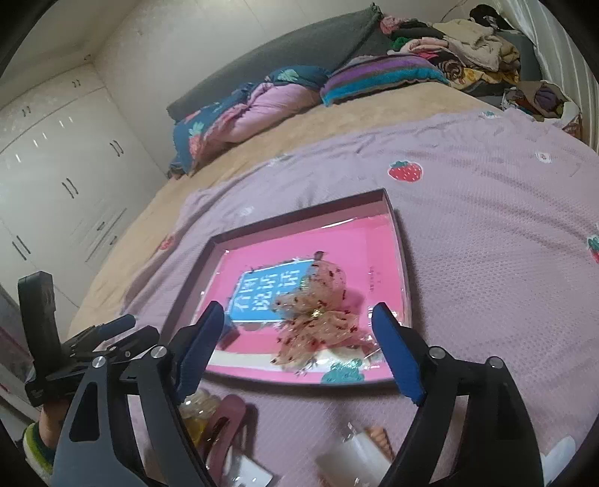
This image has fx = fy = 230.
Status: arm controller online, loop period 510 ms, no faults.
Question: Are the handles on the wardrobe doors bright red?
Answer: No, they're dark.

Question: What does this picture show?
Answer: It shows a bedroom seen past dark gripper fingers, with an open box and small items on the bed, a second gripper at the left, and piled clothes at the back.

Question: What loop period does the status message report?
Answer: The reported loop period is 510 ms.

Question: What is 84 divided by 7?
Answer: 84 divided by 7 is 12.

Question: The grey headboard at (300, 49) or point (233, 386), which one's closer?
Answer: point (233, 386)

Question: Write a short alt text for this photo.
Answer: A gripper's view of a bed with a shallow pink-lined box holding a sheer spotted bow.

